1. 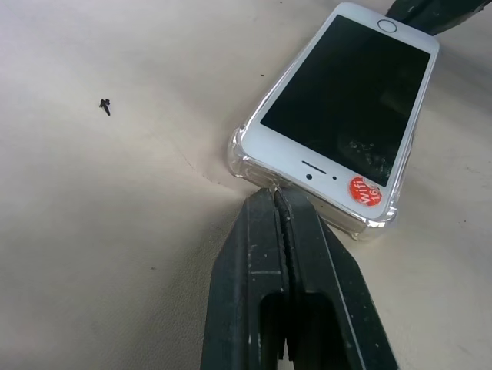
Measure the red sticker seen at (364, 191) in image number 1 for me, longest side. Probably 0.5 inches.
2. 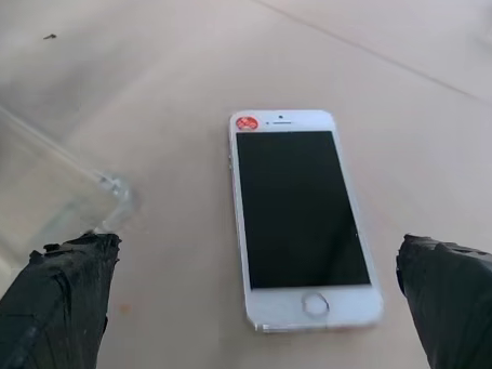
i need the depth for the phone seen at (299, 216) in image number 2 Around 7.5 inches.
